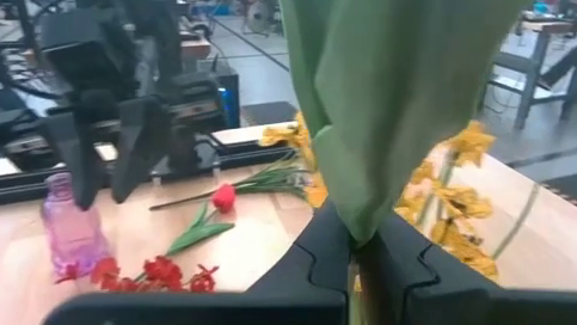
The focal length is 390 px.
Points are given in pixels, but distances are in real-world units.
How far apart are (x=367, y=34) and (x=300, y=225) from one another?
55.4 cm

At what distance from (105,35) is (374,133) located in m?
0.279

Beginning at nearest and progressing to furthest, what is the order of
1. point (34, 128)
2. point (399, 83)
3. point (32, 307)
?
point (399, 83) → point (34, 128) → point (32, 307)

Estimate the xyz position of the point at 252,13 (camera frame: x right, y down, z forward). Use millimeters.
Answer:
(-457, -1912, 4929)

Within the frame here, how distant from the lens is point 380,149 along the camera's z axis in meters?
0.072

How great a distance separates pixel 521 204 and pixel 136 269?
2.007 ft

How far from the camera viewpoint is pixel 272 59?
4.485m

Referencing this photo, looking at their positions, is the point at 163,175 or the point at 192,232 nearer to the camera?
the point at 192,232

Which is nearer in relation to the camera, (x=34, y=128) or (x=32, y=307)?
(x=34, y=128)

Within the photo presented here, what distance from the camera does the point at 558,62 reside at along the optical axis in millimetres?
3225

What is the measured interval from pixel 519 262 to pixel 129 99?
52.3 centimetres

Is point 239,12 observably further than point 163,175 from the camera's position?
Yes

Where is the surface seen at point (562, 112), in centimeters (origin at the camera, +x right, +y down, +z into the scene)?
(258.5, -46.7, 349.1)

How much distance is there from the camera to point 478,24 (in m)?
0.059

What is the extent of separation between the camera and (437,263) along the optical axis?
0.218ft

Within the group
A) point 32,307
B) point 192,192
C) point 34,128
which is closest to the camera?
point 34,128

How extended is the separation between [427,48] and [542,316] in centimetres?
4.3

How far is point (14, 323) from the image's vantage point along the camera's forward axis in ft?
1.456

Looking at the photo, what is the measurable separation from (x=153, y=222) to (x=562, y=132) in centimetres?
360.5

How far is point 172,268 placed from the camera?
1.448 feet

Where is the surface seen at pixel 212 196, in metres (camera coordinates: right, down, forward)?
(-0.130, 0.058, 0.671)

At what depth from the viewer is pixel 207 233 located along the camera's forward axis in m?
0.576

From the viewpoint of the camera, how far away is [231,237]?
57.8cm
